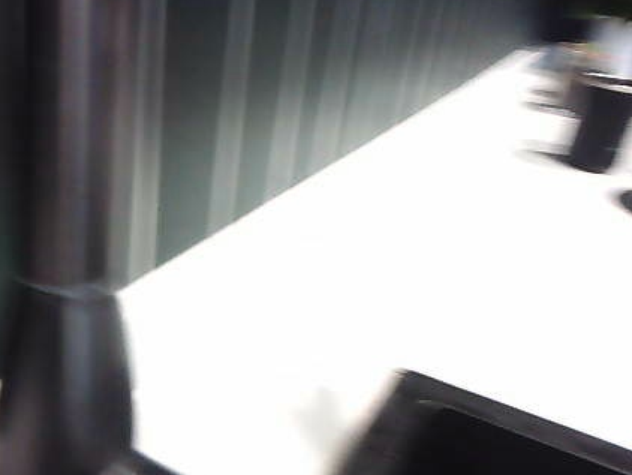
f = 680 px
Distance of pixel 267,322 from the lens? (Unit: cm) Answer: Around 43.2 cm.
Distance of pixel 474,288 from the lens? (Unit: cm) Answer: Around 52.8 cm.
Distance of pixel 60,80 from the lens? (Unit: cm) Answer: Around 13.1 cm.
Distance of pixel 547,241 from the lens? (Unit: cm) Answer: Around 64.0 cm.
